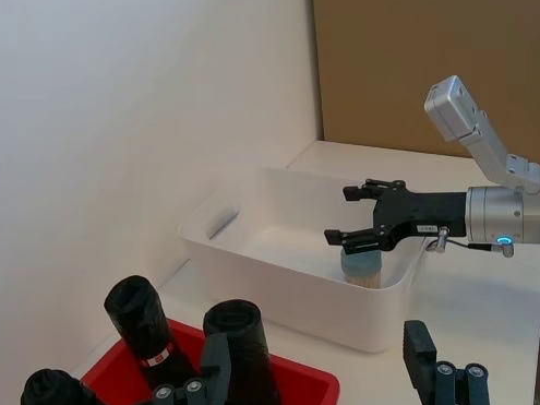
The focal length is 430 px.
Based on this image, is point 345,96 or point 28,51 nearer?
point 28,51

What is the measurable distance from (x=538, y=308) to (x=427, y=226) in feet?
0.708

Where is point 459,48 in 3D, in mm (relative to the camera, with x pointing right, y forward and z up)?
(345, 755, 280)

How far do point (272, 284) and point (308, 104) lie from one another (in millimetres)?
562

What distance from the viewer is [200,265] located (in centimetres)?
56.2

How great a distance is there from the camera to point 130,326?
38.5cm

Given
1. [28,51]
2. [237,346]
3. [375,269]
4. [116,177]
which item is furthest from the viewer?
[116,177]

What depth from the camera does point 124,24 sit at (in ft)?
1.729

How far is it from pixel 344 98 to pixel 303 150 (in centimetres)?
14.3

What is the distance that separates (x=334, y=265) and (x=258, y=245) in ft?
0.444

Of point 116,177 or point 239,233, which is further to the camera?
point 239,233

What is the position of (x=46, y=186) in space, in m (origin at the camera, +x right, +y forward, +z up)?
(-0.239, 0.476, 0.018)

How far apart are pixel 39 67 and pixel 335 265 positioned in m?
0.438

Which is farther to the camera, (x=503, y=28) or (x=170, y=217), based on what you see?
(x=503, y=28)

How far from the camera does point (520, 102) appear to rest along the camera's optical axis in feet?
2.435

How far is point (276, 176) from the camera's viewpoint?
662mm

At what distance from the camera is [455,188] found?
75.7 cm

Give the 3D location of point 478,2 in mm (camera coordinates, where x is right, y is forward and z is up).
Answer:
(356, 706, 341)

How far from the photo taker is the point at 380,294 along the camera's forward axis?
418 mm

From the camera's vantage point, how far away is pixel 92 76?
50.1cm

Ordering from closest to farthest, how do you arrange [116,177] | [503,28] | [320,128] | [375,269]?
[375,269] → [116,177] → [503,28] → [320,128]

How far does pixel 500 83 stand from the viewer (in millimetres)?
746

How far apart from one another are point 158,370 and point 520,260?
1.622 ft
